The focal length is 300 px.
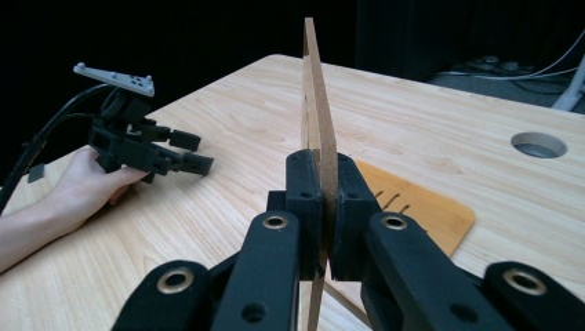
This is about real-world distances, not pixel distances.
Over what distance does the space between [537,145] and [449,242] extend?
205 millimetres

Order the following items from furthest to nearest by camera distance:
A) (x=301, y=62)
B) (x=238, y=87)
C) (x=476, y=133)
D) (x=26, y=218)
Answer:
(x=301, y=62) > (x=238, y=87) > (x=476, y=133) > (x=26, y=218)

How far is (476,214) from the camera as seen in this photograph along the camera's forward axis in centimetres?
27.5

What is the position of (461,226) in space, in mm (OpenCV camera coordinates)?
(149, 53, 260)

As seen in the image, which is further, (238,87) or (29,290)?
(238,87)

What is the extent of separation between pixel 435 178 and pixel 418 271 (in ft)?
0.953

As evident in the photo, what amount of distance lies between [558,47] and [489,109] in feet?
5.409

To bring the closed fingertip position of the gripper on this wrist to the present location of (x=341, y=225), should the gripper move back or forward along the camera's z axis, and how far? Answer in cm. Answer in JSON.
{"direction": "back", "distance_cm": 3.2}

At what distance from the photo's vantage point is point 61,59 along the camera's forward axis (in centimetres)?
76.5

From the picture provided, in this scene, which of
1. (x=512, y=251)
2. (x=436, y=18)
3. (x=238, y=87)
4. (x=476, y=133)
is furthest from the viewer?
(x=436, y=18)

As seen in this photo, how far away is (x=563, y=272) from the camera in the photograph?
0.224m

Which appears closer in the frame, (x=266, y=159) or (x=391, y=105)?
(x=266, y=159)

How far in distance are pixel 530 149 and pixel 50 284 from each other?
540mm

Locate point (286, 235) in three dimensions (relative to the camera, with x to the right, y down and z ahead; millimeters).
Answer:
(-1, 16, 69)

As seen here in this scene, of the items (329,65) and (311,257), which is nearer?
(311,257)

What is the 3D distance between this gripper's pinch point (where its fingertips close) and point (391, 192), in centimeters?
21.2

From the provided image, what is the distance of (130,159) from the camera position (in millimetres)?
324

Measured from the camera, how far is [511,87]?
1.569m

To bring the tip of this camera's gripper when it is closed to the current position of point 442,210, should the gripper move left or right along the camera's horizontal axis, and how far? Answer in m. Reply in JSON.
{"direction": "right", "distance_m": 0.131}

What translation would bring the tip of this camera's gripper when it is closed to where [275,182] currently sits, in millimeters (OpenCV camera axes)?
(-28, 11, 245)

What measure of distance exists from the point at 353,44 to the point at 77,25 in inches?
44.46

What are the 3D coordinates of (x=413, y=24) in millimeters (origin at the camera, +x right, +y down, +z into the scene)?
(565, -659, 1377)

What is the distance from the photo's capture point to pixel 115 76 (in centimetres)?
30.2

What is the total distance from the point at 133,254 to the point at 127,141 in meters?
0.119

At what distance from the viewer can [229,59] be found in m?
1.119

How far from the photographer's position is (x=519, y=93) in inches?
59.86

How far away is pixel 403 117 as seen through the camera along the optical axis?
0.414 meters
